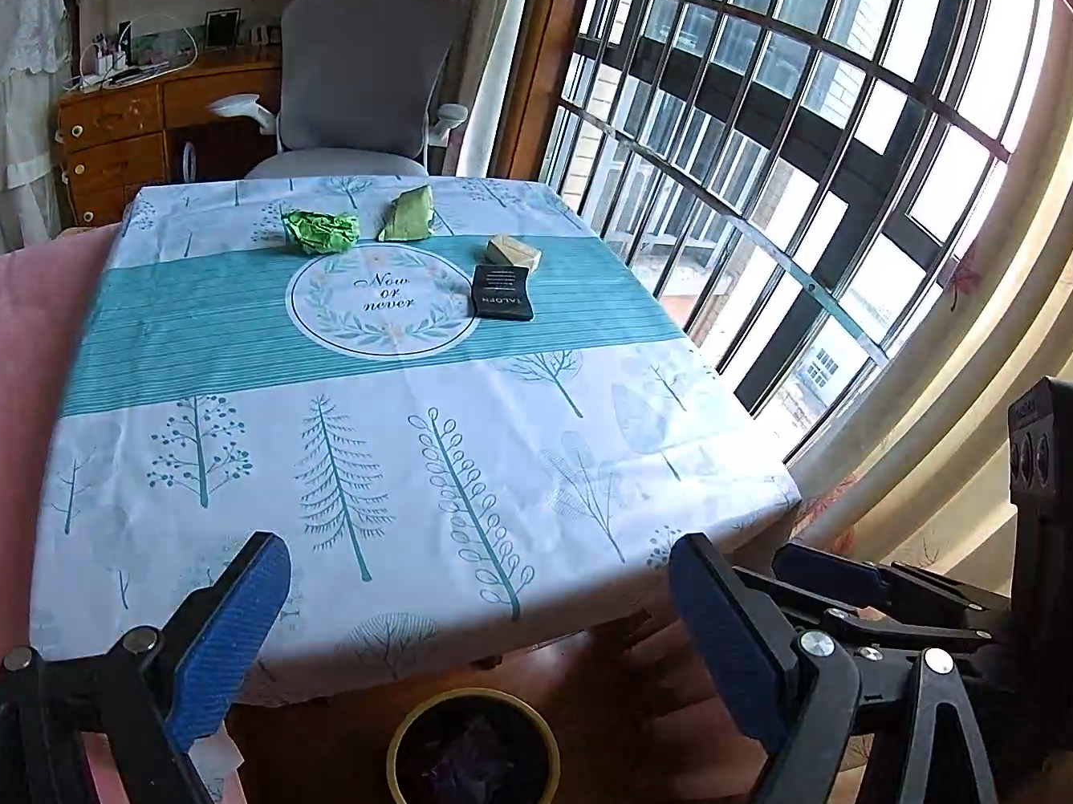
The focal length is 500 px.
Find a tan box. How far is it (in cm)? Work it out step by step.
Pixel: (514, 252)
Edge pixels: (487, 246), (540, 257)
Size in the image = sqrt((540 - 487)^2 + (257 - 246)^2) = 54 px
Real size: about 6.3 cm
Distance from the camera = focal length * real size / size in the image = 500 * 6.3 / 54 = 58.3 cm
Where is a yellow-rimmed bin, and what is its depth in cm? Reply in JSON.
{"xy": [473, 765], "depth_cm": 60.1}
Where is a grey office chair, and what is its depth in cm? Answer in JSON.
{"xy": [355, 78], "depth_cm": 107.0}
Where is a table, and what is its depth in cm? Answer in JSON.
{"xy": [396, 439], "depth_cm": 37.1}
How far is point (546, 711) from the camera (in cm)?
81.6
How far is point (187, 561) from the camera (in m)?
0.270
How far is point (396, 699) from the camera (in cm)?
78.6
